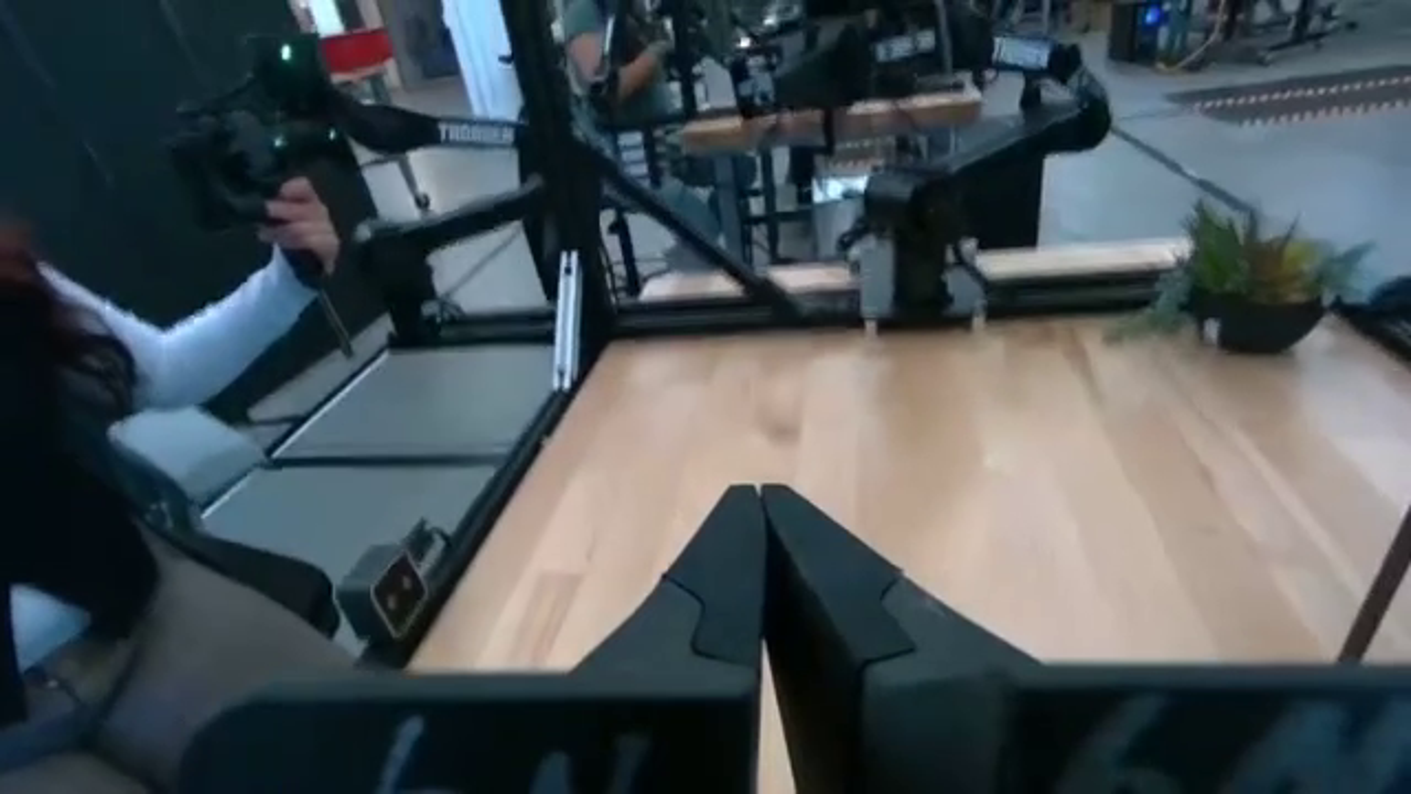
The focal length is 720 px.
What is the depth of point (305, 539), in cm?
186.6
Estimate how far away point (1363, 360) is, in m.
0.583
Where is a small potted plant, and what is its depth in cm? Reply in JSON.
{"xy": [1257, 285], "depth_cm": 57.9}
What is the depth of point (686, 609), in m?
0.067
